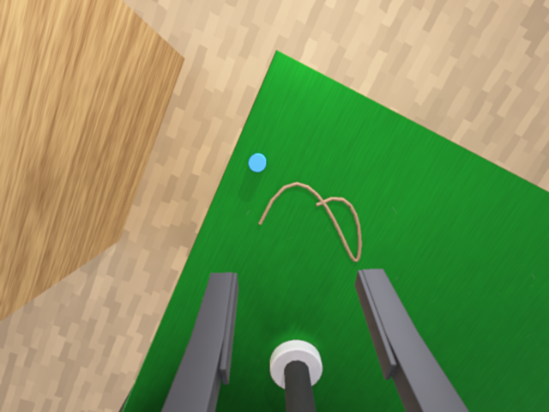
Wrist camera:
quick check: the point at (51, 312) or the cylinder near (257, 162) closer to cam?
cylinder near (257, 162)
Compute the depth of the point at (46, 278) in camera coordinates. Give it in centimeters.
75.5
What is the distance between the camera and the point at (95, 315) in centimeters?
123.6
